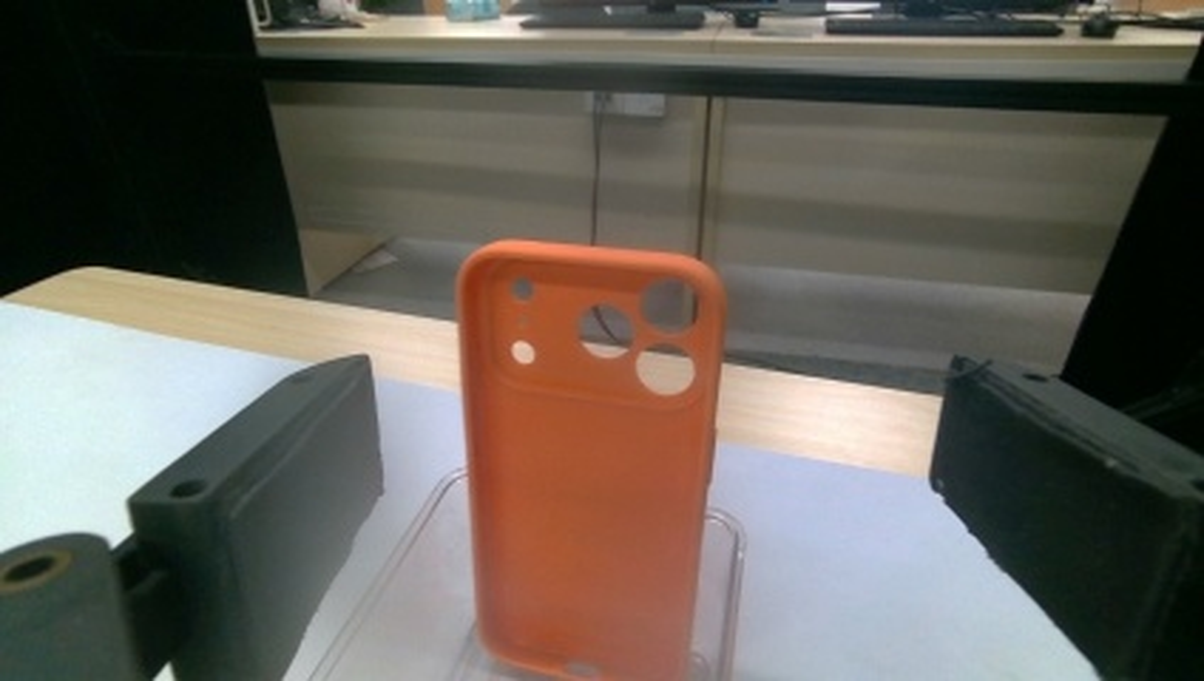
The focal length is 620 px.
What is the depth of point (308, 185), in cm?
161.7
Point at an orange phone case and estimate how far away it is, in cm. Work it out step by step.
Location: (592, 435)
Opposite edges: (469, 452), (709, 473)
Span in pixels = √((709 − 469)² + (473 − 452)²) = 241 px
Real span ≈ 7.5 cm
Distance from the camera = focal length × real span / span in pixels = 620 × 7.5 / 241 = 19.3 cm
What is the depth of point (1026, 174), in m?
1.210
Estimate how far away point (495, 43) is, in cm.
123.5
